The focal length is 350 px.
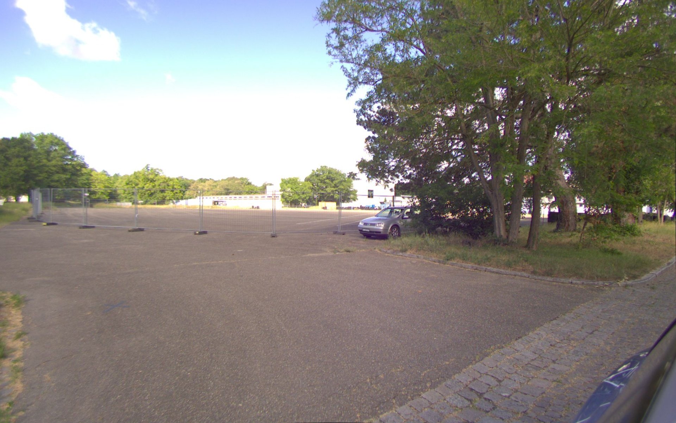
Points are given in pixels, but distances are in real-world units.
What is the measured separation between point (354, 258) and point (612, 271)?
19.6 feet

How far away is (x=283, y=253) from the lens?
10.6 m

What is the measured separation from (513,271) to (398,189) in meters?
12.4

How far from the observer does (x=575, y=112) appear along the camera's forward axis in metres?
8.77

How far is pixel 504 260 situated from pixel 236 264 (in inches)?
261

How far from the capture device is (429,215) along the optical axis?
47.1ft

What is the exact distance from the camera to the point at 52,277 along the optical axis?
22.5ft

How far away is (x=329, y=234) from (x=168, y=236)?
700 cm

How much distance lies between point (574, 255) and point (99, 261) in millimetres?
12290

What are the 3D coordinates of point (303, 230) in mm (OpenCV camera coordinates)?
(-1650, 1185, 19190)

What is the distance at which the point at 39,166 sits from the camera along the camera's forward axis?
211 feet

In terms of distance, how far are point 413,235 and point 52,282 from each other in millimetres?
10218

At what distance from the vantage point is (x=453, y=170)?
14.7 m

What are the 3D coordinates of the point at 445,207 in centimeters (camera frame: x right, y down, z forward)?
(379, -1, 1181)

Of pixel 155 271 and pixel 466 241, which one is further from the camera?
pixel 466 241

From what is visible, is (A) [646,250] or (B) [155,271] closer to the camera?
(B) [155,271]

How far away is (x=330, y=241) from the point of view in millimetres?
13805

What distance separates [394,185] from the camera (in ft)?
66.0

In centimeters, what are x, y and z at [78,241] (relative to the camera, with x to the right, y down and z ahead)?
(-907, 117, 1244)

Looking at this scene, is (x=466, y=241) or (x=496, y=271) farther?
(x=466, y=241)

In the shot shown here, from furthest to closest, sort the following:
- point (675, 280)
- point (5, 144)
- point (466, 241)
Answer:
point (5, 144) → point (466, 241) → point (675, 280)

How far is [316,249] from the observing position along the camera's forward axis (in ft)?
38.9

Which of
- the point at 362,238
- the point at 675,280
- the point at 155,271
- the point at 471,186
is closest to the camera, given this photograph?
the point at 155,271
